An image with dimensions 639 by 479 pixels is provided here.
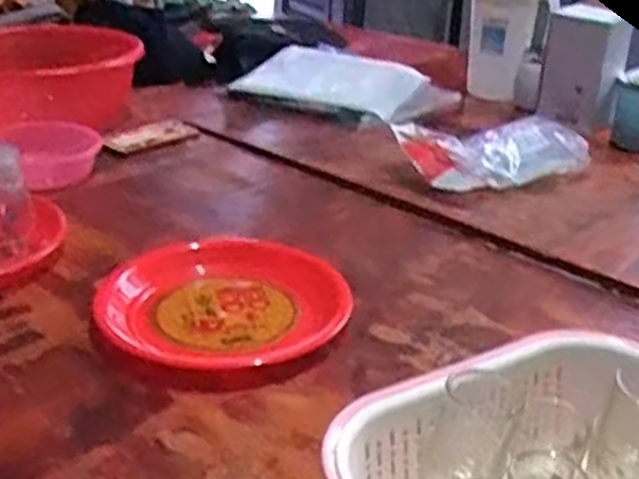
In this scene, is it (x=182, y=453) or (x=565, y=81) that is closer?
(x=182, y=453)

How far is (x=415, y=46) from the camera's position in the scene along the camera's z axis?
2.179 m

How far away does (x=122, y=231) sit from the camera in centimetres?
112.6

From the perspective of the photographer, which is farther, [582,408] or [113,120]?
[113,120]

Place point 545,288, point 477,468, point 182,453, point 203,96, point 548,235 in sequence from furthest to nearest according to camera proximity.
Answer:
1. point 203,96
2. point 548,235
3. point 545,288
4. point 182,453
5. point 477,468

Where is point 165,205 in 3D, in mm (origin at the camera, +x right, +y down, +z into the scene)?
(-219, -49, 1182)

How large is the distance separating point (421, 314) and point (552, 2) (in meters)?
0.869

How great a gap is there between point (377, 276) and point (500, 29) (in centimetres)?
77.4

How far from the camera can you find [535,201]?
115.1cm

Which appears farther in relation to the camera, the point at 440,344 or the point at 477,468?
the point at 440,344

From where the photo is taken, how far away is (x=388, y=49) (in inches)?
85.15

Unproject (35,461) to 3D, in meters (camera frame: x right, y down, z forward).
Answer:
(-0.232, 0.182, 0.678)

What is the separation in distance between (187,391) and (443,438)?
28.1 centimetres

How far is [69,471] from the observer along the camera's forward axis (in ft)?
2.187

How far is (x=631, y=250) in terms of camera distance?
1.029 m

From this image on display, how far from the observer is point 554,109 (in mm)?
1439

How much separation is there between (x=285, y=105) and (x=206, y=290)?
74.8 centimetres

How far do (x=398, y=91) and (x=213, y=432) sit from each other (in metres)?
0.975

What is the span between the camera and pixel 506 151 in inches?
47.15

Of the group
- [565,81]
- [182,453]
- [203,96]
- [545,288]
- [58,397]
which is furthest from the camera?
[203,96]

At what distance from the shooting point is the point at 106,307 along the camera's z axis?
0.867 meters

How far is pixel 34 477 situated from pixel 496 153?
0.791m

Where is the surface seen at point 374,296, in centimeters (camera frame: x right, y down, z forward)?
(6.4, 6.5, 94.2)
